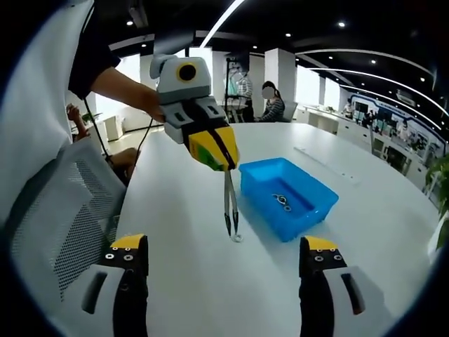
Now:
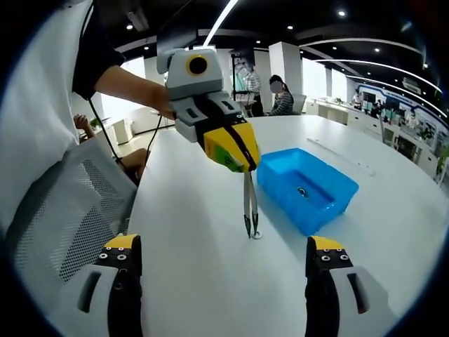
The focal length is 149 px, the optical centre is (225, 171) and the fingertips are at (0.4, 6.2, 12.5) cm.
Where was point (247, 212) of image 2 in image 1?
[227, 210]
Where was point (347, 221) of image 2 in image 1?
[326, 229]
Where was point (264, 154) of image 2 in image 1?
[248, 163]
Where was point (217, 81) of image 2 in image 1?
[204, 87]
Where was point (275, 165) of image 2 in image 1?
[258, 173]
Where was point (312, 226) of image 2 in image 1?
[291, 233]
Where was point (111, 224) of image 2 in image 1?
[100, 221]
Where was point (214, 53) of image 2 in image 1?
[203, 61]
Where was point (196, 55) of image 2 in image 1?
[186, 63]
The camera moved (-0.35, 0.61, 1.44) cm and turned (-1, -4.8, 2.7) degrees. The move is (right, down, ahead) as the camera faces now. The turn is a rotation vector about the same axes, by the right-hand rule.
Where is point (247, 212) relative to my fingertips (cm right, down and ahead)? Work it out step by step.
In image 1: (227, 210)
Lens distortion: small
Without the rotation = (227, 210) rotated by (1, 4.8, -2.7) degrees = (241, 207)
Parallax in x = 241 - 247 = -6 px, too small to triangulate
Estimated depth ≈ 16.0 cm
Right of the camera ≈ 2.5 cm
Down from the camera ≈ 4.6 cm
Offset = (right, down, depth) - fingertips = (2.5, 4.6, 16.0) - (0.4, 6.2, 12.5) = (2.1, -1.6, 3.5) cm
Between the fingers? no
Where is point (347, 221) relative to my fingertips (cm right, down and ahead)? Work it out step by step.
In image 1: (326, 229)
Lens distortion: too large to triangulate
Estimated depth ≈ 17.0 cm
Right of the camera ≈ 19.9 cm
Down from the camera ≈ 8.2 cm
Offset = (right, down, depth) - fingertips = (19.9, 8.2, 17.0) - (0.4, 6.2, 12.5) = (19.5, 2.0, 4.5) cm
Between the fingers? no
